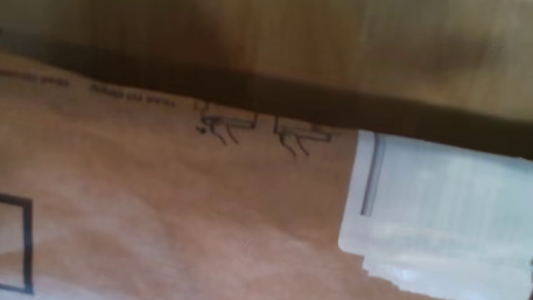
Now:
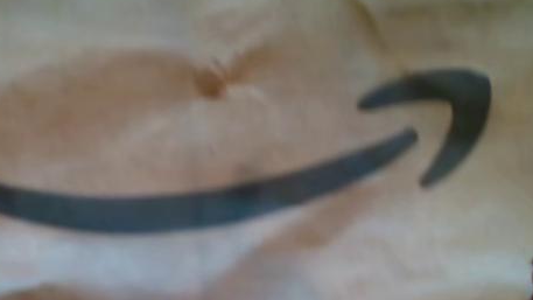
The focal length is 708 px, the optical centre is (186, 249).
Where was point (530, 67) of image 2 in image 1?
out of view
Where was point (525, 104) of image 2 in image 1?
out of view
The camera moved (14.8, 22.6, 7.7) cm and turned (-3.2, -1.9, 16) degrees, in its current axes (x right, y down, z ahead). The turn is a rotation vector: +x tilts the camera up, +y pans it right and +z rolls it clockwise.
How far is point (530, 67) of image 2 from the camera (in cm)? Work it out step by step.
Match in image 1: out of view, so can't triangulate
Depth by eye ≈ 32.3 cm
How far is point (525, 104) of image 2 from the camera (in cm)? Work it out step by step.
Match in image 1: out of view, so can't triangulate
Depth by eye ≈ 33.2 cm
